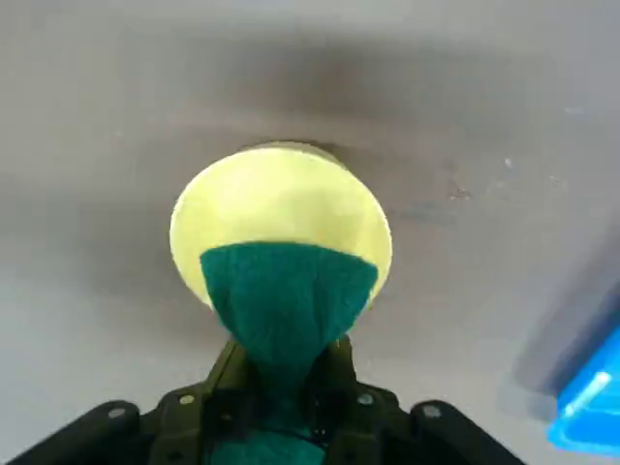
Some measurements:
| point column 497, row 232 observed depth | 246 mm. |
| camera range to point column 91, row 290 | 283 mm. |
| sensor-to-sponge at pixel column 286, row 301 distance | 122 mm. |
| farther of point column 427, row 139 and point column 156, row 362 | Point column 156, row 362. |
| nearer of point column 3, row 346 and point column 322, row 105 | Point column 322, row 105. |
| viewer distance to point column 453, row 27 | 183 mm. |
